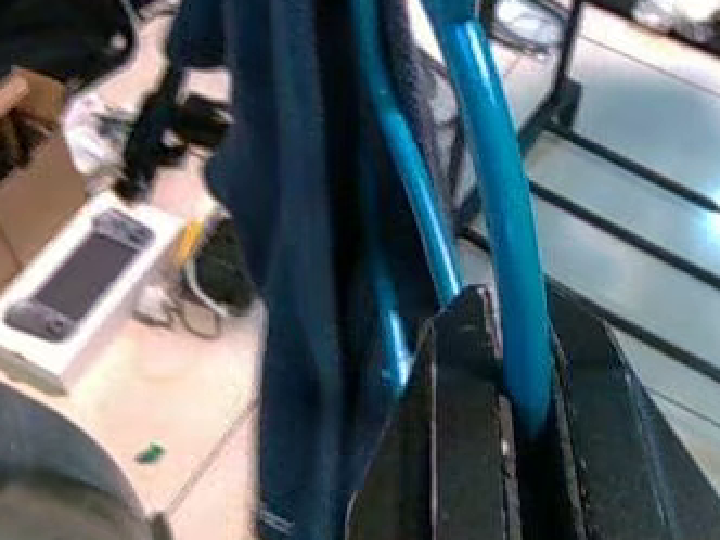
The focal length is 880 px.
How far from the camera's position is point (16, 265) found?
964mm

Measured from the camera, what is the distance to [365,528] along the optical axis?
0.237 ft

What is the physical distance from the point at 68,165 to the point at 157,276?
151 mm

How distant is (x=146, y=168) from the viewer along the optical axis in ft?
3.244

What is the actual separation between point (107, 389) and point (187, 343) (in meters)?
0.093

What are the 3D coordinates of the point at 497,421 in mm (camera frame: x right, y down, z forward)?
(12, 13, 74)

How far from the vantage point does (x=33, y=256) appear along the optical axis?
97.0 centimetres

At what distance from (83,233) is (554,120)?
0.563 meters

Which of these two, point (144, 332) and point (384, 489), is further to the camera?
point (144, 332)

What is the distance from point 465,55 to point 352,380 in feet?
0.273

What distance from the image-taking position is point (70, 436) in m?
0.485

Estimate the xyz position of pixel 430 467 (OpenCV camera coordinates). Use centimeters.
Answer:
(0.6, 1.6, 7.1)

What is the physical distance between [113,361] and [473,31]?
0.933m

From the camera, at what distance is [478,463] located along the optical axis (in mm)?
71

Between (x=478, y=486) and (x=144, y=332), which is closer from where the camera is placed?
(x=478, y=486)

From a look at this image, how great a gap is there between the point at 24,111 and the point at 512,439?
0.946 metres

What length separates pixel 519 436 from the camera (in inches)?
3.05

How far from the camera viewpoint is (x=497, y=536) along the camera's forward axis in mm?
66

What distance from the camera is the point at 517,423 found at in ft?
0.253

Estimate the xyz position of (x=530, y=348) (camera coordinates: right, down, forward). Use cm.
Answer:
(1.5, 0.7, 7.6)
